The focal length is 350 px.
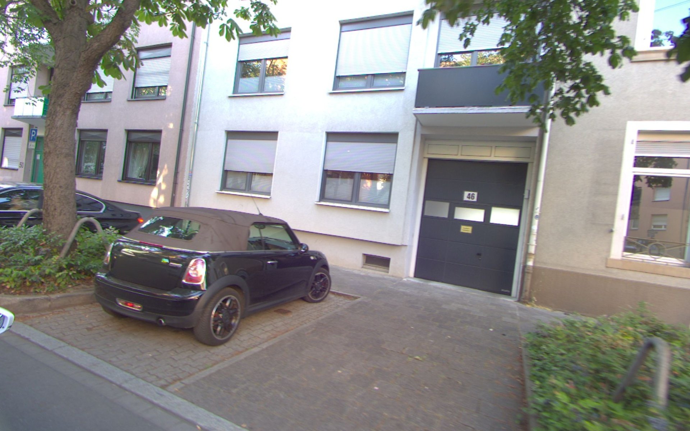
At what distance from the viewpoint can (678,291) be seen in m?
6.53

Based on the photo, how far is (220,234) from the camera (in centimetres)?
405

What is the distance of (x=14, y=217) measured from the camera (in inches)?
238

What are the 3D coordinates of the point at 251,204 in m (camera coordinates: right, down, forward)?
(-2.88, -0.61, 10.79)

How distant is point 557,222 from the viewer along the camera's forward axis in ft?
24.4

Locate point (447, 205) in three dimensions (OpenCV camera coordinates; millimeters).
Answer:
(2580, -481, 9067)

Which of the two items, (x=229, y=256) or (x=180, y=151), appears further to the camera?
(x=180, y=151)

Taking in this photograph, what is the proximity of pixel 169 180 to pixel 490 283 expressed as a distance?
35.3 ft

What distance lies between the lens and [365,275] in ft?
28.8

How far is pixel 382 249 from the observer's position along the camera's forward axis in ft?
29.9

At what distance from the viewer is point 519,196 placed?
27.4ft

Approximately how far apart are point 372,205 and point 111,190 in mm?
10801

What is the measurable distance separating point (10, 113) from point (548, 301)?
24.0 metres

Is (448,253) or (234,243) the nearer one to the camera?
(234,243)

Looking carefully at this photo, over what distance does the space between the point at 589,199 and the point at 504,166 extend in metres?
1.92

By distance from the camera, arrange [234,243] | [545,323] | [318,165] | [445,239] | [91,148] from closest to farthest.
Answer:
[234,243]
[545,323]
[445,239]
[318,165]
[91,148]

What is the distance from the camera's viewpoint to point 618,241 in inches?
275

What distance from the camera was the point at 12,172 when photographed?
17102 millimetres

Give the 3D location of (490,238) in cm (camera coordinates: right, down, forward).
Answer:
(348, 31, 858)

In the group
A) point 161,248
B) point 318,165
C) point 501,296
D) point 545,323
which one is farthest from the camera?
point 318,165

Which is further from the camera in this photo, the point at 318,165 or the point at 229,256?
the point at 318,165

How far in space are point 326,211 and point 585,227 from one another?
19.7 ft

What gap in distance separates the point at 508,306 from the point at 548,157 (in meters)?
3.17
